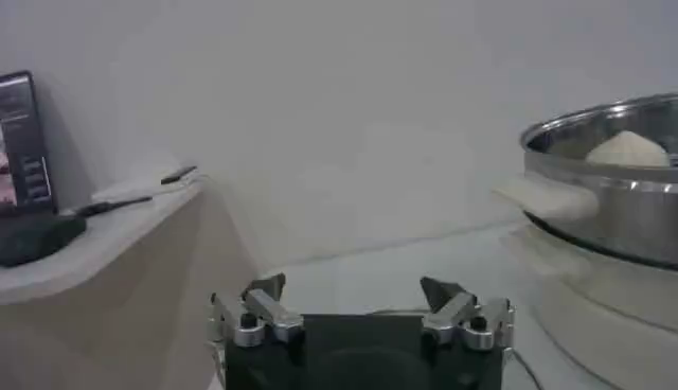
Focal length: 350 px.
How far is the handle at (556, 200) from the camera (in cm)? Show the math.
Actual size ≈ 8.2 cm
Opposite edges: (501, 185), (596, 212)
Apparent size = √((596 − 501)² + (212 − 185)²) = 99 px
Distance from the camera = focal length × actual size ÷ apparent size = 350 × 8.2 ÷ 99 = 29.0 cm
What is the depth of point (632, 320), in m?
0.29
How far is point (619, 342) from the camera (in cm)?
30.0
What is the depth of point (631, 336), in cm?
29.0
